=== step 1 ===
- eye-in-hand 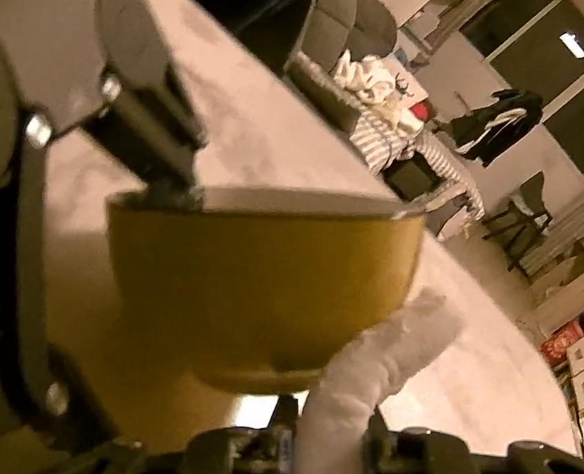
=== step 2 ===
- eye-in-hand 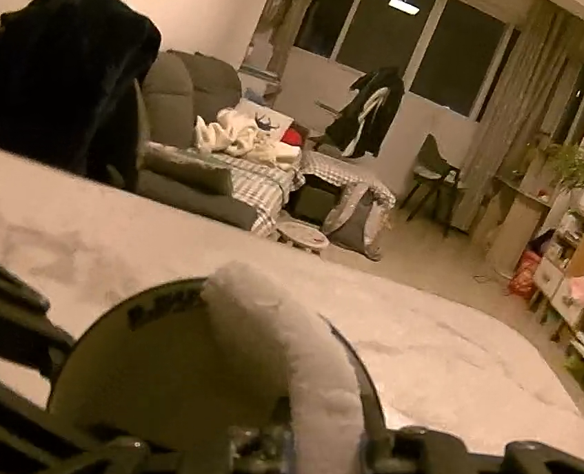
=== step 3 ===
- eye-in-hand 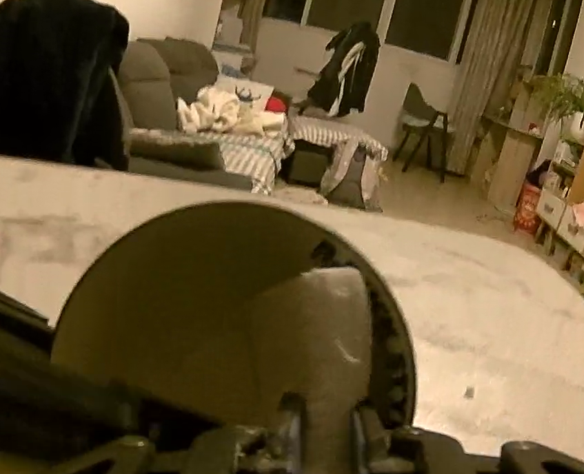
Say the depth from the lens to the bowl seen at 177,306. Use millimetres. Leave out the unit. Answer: 131
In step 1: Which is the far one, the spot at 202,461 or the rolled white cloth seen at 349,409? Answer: rolled white cloth seen at 349,409
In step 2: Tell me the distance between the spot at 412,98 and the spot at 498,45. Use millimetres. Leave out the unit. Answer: 977
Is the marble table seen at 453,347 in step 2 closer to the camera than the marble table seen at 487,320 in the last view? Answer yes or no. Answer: No
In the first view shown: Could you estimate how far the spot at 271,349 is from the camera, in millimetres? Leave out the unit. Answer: 141
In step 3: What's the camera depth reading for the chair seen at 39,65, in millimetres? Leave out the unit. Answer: 867
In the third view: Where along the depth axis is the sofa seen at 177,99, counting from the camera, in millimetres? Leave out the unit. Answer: 2218
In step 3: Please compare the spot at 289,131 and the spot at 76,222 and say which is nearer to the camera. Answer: spot at 76,222
